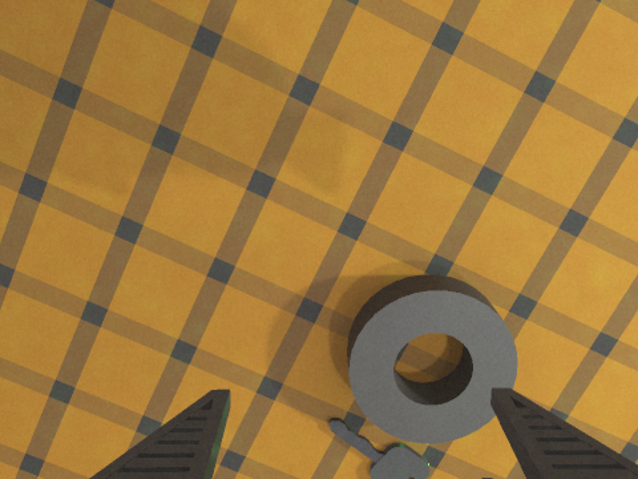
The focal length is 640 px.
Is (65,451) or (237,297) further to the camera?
(65,451)

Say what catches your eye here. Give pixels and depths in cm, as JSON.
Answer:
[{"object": "key", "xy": [384, 461], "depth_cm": 28.4}]

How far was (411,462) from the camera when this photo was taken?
285mm

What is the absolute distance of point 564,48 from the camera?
240 mm

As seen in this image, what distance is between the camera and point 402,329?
250 millimetres

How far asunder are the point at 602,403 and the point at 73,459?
237mm

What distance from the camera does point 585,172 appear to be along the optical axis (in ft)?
0.828

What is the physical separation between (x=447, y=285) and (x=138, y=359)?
0.440ft

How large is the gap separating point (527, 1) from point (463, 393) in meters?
0.153

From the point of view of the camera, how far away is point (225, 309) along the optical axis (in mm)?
269

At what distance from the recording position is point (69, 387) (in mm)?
279

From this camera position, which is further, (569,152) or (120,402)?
(120,402)

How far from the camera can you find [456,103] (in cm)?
24.5

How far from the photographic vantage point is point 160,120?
24.7 centimetres

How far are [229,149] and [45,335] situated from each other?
0.113 m

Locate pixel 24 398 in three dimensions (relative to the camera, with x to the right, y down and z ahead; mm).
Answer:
(-128, 69, 280)

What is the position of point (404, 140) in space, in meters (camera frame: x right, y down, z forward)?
(0.034, -0.039, 0.249)
